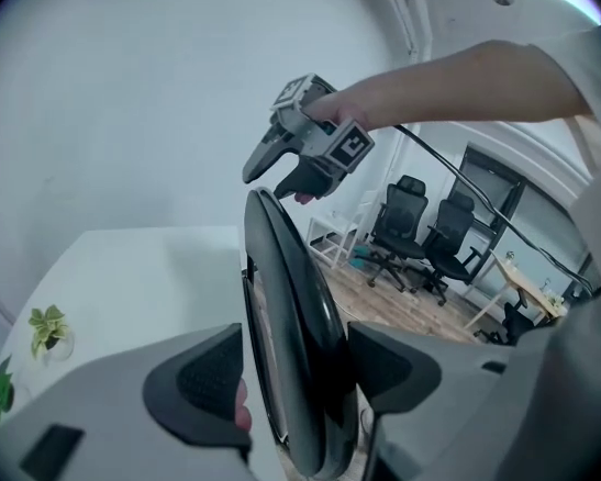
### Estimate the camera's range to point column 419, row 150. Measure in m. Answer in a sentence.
Relative to the camera, point column 419, row 150 sits at a depth of 1.76 m.

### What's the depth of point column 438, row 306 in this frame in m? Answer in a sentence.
Along the camera's viewing axis, point column 438, row 306 is 1.50 m out.

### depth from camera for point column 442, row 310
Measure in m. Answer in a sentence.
From the lens, point column 442, row 310 is about 1.46 m away.

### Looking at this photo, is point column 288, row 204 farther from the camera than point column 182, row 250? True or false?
true

